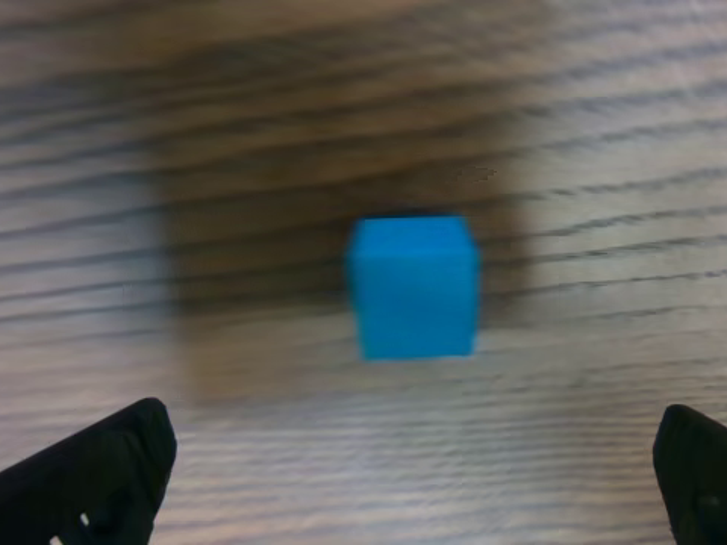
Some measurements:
The gripper is lined up with the blue cube once it moves 0.0 cm to the right and 2.2 cm up.
Along the gripper's pointing direction, the blue cube lies ahead of the fingertips by 1.8 cm.
